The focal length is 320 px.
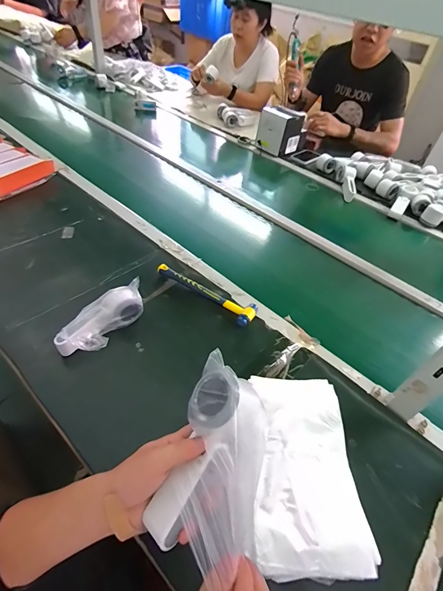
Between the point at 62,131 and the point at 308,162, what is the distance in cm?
125.1

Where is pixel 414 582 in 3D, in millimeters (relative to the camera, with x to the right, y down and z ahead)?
(246, 366, 402)

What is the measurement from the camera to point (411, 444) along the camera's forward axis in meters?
0.515

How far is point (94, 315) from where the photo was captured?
57.1 cm

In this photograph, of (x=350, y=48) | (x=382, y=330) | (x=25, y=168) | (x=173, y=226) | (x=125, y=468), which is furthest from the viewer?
(x=173, y=226)

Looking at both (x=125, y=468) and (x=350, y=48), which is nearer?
(x=125, y=468)

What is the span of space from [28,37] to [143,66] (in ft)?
3.140

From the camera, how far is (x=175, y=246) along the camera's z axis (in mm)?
808

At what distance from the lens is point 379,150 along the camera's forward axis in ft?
4.608

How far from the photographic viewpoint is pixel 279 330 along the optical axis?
2.163ft

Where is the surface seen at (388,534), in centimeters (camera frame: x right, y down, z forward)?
(22.9, 32.7, 43.2)

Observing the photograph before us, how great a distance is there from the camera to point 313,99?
60.17 inches

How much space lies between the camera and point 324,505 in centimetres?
40.4

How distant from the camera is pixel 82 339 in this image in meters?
0.565

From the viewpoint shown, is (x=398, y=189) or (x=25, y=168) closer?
(x=25, y=168)

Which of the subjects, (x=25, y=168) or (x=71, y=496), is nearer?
(x=71, y=496)

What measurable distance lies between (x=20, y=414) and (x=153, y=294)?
0.963m

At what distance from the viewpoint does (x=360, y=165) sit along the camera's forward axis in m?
1.192

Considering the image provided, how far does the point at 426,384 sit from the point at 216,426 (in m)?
0.354

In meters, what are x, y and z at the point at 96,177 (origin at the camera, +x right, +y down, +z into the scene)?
(-0.694, -0.653, 1.752)

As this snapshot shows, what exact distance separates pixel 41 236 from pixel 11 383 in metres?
0.789

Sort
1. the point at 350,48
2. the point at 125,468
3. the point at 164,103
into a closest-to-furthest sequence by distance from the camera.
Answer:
1. the point at 125,468
2. the point at 350,48
3. the point at 164,103

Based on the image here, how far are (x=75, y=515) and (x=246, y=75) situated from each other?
199.1cm
